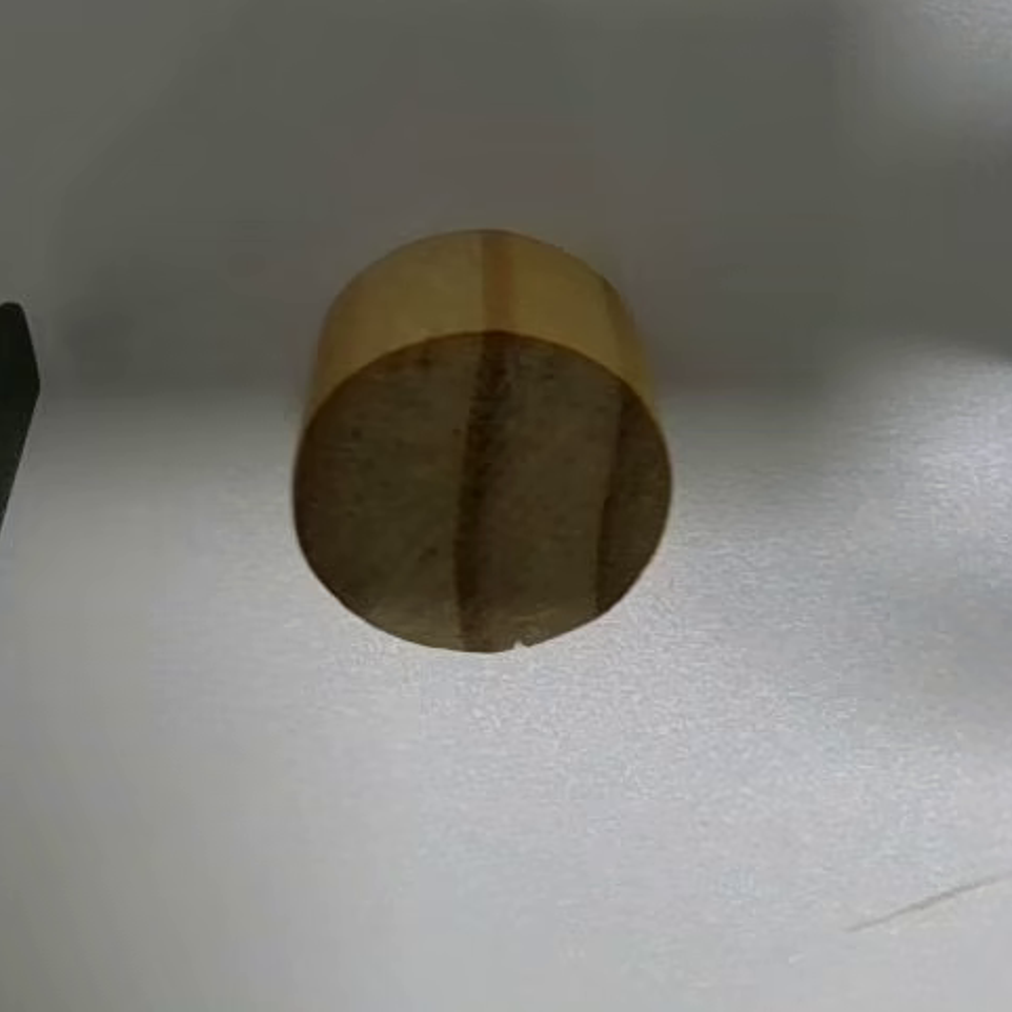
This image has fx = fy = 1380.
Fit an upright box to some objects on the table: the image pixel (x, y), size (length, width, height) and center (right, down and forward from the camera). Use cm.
- wooden cylinder: [482, 461]; [3.0, 2.9, 2.7]; [-0.3, -0.8, 12.3] cm

